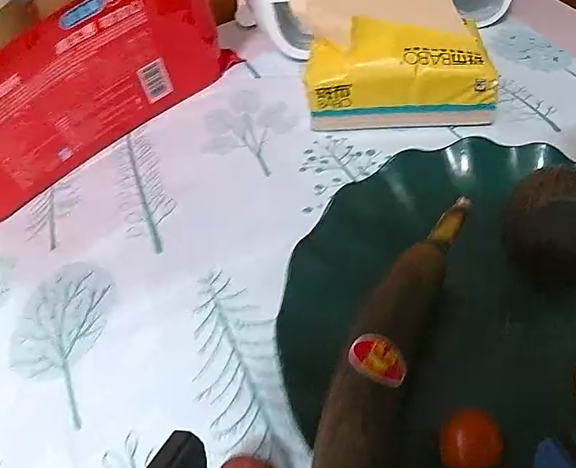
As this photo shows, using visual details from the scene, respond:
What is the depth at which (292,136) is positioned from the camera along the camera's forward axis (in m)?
0.342

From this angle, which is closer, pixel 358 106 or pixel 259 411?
pixel 259 411

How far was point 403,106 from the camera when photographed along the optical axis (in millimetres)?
308

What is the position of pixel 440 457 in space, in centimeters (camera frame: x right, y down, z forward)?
(6.4, 9.5, 17.1)

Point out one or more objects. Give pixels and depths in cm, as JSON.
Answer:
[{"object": "overripe brown banana", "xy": [379, 376], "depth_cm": 17.4}, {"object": "table", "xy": [69, 273], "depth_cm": 30.9}, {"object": "small red tomato", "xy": [470, 440], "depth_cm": 15.7}]

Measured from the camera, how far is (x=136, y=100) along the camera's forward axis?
0.381 m

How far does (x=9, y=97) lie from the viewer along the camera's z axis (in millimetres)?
302

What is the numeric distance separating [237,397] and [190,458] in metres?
0.127

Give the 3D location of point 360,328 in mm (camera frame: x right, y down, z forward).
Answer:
(31, 41, 193)

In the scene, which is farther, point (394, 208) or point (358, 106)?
point (358, 106)

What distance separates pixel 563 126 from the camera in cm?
29.9

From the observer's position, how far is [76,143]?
37.1cm

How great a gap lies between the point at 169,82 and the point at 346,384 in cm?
32.0

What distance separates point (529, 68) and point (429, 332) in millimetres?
284

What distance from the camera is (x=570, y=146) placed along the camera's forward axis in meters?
0.285

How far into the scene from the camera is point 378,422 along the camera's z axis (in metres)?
0.159

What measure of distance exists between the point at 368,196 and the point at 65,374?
0.707ft
